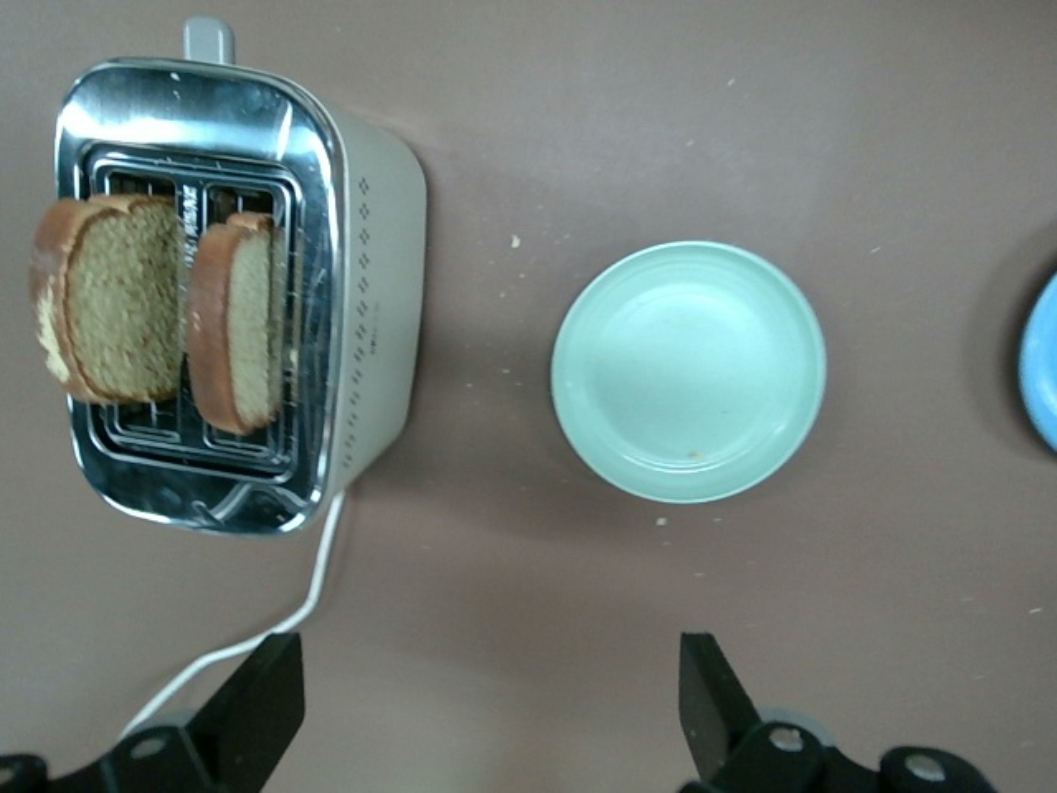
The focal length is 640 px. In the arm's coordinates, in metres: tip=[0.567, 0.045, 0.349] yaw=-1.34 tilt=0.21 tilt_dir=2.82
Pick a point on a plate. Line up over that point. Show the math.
Plate: at (687, 364)
Spot straight below the gripper: (568, 368)
Error right in the picture: about 0.092 m
Error up in the picture: about 0.001 m
Picture right, in the arm's axes = (cos(yaw), sin(yaw)) = (cos(-1.34), sin(-1.34)) = (0.229, -0.973)
Picture up, in the arm's axes = (-sin(yaw), cos(yaw)) = (0.973, 0.229)
Move = error right * picture right + error up * picture up = 0.092 * (0.229, -0.973) + 0.001 * (0.973, 0.229) = (0.022, -0.089) m
New position = tip + move = (0.567, 0.045) + (0.022, -0.089) = (0.589, -0.044) m
Length of the move = sqrt(0.022^2 + (-0.089)^2) = 0.092 m
Lined up before the move (within 0.02 m)? 0.092 >= 0.02, so no
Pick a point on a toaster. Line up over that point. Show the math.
Toaster: at (218, 136)
Spot straight below the gripper: (568, 368)
Error right in the picture: about -0.159 m
Error up in the picture: about 0.151 m
Picture right, in the arm's axes = (cos(yaw), sin(yaw)) = (cos(-1.34), sin(-1.34)) = (0.229, -0.973)
Picture up, in the arm's axes = (-sin(yaw), cos(yaw)) = (0.973, 0.229)
Move = error right * picture right + error up * picture up = -0.159 * (0.229, -0.973) + 0.151 * (0.973, 0.229) = (0.111, 0.189) m
New position = tip + move = (0.567, 0.045) + (0.111, 0.189) = (0.678, 0.234) m
Length of the move = sqrt(0.111^2 + 0.189^2) = 0.219 m
Lined up before the move (within 0.02 m)? 0.219 >= 0.02, so no
